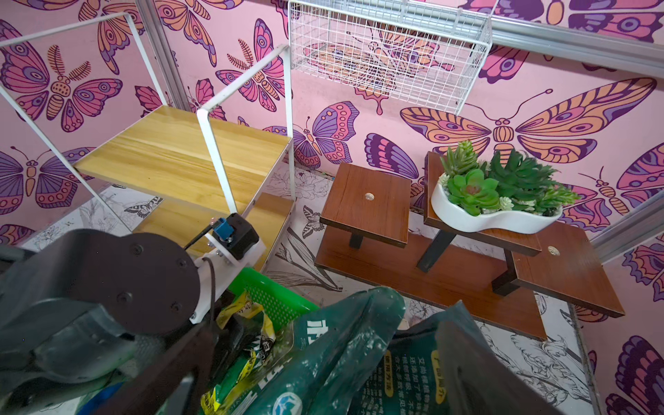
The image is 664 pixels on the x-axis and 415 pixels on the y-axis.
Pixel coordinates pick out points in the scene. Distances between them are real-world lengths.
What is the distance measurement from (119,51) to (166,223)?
17.59 inches

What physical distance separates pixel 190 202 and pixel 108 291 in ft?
0.811

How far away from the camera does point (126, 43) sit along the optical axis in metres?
0.601

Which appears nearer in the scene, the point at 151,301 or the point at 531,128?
the point at 151,301

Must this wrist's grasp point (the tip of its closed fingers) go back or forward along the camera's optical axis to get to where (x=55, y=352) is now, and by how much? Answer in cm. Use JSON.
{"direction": "forward", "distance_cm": 1.9}

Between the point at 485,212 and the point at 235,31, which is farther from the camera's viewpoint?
the point at 235,31

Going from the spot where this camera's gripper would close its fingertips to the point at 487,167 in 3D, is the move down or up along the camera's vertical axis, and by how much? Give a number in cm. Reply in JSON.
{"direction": "up", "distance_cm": 9.5}

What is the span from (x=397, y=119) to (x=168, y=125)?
480 millimetres

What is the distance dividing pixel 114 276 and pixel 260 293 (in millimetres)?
306

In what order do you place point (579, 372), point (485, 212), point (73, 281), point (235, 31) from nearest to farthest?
point (73, 281) → point (485, 212) → point (579, 372) → point (235, 31)

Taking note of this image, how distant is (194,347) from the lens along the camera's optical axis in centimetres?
8.4

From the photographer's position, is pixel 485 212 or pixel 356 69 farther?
pixel 356 69

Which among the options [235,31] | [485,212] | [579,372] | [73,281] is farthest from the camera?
[235,31]

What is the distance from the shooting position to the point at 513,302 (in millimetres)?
493

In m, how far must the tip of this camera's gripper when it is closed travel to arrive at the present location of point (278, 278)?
0.423

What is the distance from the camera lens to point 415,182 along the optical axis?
2.079 ft

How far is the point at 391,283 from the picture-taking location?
49.6cm

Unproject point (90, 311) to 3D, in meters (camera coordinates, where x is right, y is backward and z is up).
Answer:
(-0.109, -0.108, -0.047)

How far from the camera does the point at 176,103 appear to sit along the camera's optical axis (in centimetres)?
75.6

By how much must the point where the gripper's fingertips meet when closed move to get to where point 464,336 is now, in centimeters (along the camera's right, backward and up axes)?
(4.9, 1.1, 0.6)

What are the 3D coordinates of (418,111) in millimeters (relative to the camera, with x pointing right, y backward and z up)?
(206, -522, 192)

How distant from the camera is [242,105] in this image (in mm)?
701

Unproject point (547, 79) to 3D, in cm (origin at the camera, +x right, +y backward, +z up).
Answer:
(38.5, -40.4, 20.0)

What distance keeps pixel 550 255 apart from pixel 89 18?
1029mm

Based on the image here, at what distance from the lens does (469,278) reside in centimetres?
51.8

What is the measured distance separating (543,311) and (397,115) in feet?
1.657

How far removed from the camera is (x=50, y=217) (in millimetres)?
576
